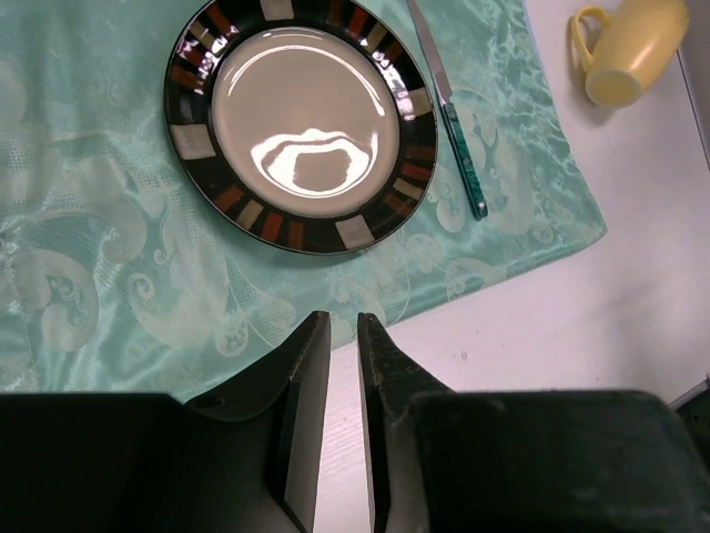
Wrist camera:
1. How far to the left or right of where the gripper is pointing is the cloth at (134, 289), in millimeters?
147 mm to the left
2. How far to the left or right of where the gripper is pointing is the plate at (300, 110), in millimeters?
41 mm to the left
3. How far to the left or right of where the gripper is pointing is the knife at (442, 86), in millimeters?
88 mm to the right
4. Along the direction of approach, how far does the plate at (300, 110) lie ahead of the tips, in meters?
approx. 0.244 m
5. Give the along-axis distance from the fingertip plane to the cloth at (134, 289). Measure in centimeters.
approx. 9.6 cm
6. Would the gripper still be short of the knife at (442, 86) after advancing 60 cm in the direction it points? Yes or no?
no
